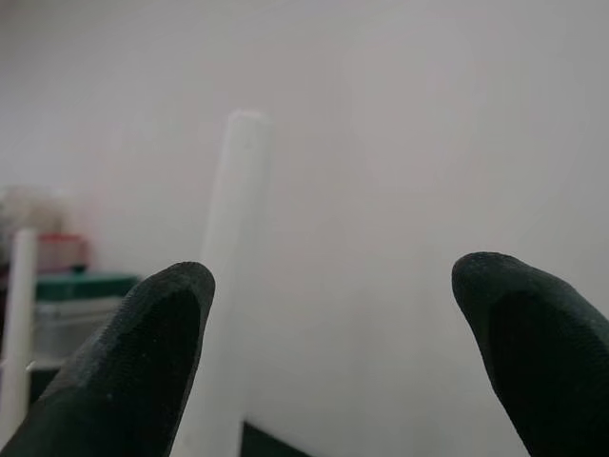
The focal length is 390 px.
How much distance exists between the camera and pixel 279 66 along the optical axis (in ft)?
2.745

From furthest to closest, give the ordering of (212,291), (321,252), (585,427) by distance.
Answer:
(321,252), (212,291), (585,427)

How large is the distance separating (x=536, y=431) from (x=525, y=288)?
0.025 metres

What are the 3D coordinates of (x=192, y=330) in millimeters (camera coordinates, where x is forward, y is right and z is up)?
(82, -24, -22)

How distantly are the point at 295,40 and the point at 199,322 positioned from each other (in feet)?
2.782

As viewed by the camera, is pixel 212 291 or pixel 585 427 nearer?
pixel 585 427

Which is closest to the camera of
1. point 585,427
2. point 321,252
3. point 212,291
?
point 585,427

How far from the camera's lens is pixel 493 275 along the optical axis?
0.084 m

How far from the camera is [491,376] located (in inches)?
3.31

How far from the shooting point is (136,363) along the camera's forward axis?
0.063 m

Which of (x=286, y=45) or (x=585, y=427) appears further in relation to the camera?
(x=286, y=45)

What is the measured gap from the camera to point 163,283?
0.078 m

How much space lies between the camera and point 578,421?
0.061 m

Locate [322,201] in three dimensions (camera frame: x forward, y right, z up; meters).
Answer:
(0.780, 0.028, 0.054)

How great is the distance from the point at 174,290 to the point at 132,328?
1.2 cm

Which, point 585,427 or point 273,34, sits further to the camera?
point 273,34

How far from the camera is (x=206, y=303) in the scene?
91mm

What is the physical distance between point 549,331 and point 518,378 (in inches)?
0.48

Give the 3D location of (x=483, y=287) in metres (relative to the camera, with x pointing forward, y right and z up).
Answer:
(0.085, 0.039, -0.013)

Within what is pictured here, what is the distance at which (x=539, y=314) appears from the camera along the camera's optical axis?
70 millimetres

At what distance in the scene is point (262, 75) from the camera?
855 mm

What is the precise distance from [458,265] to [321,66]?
2.556 feet
